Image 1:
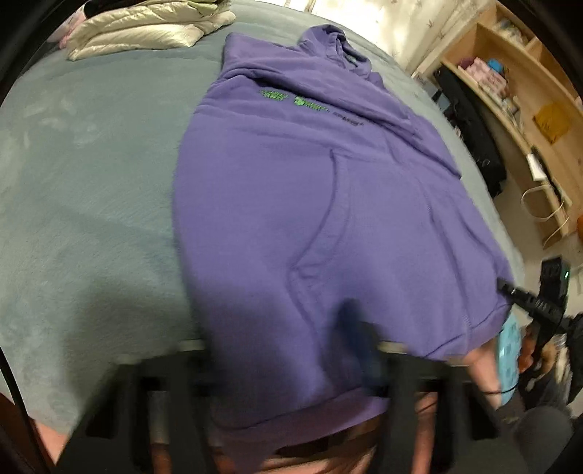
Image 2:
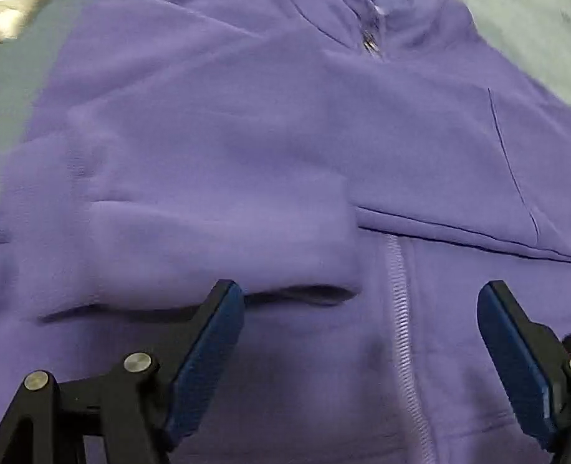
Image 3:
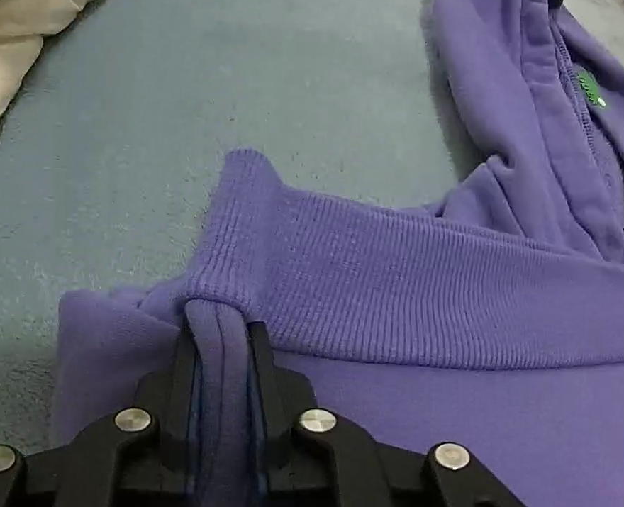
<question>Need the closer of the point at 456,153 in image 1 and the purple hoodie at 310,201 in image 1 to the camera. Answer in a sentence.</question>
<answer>It's the purple hoodie at 310,201 in image 1.</answer>
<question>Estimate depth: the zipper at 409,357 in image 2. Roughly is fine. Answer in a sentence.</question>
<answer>I'd say 187 mm.</answer>
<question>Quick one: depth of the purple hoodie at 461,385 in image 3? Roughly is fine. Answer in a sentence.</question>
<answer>That's 132 mm.</answer>
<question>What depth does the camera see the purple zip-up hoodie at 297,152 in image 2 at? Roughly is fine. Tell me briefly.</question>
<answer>Roughly 206 mm.</answer>
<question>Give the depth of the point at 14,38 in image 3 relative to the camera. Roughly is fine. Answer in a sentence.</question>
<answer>I'd estimate 131 mm.</answer>
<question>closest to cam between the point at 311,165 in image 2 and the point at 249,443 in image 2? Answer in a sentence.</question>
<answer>The nearer one is the point at 249,443 in image 2.</answer>
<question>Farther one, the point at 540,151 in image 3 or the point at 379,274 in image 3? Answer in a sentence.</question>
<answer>I think the point at 540,151 in image 3.</answer>
